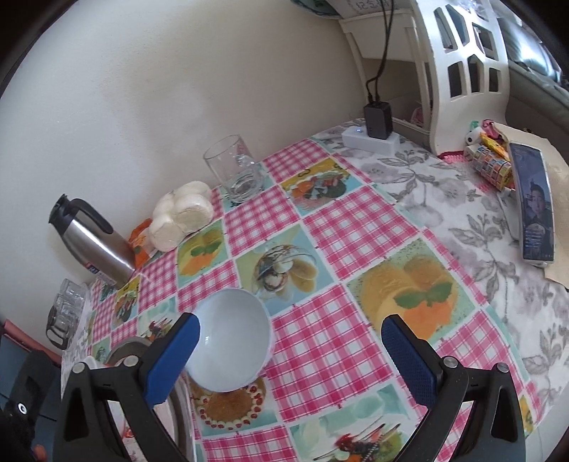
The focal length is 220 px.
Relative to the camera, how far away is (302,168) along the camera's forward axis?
415 millimetres

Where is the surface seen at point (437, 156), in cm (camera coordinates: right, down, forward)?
(27.6, -17.3, 30.6)

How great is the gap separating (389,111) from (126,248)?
65.1 centimetres

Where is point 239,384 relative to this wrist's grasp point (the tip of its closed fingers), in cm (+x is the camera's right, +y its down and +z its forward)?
(-4.7, 8.8, 4.3)

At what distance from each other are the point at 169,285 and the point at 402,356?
1.283ft

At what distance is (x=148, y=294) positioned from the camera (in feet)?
1.216

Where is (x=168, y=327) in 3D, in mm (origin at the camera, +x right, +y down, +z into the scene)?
(-198, 127, 306)

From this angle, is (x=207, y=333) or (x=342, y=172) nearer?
(x=207, y=333)

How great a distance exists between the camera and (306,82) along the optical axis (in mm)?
418

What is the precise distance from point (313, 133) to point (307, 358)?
526mm

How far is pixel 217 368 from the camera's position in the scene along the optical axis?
0.692 ft

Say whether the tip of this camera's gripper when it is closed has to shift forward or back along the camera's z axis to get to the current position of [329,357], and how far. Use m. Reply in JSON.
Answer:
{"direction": "forward", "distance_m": 0.076}

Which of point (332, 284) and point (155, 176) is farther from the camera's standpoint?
point (155, 176)

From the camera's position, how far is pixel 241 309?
23.6 centimetres

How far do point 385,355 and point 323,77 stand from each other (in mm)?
586

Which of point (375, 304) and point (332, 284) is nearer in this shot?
point (375, 304)

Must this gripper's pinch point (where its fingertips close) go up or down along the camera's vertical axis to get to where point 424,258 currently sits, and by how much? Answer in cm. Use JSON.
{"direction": "up", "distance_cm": 2.7}

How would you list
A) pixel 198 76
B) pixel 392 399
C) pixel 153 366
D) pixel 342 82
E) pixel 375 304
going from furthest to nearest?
pixel 342 82 → pixel 198 76 → pixel 375 304 → pixel 392 399 → pixel 153 366

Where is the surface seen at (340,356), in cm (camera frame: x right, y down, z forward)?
(5.4, 10.9, 20.2)

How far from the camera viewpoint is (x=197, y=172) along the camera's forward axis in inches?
19.61

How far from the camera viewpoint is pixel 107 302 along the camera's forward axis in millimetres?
424

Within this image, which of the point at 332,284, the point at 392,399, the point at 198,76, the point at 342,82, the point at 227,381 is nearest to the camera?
the point at 392,399

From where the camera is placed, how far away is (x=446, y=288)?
0.194 metres

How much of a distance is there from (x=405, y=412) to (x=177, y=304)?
0.357m

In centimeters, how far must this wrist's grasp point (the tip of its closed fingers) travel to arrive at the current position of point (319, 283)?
13.6

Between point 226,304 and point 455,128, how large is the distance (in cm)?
49.6

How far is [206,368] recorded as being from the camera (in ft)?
0.674
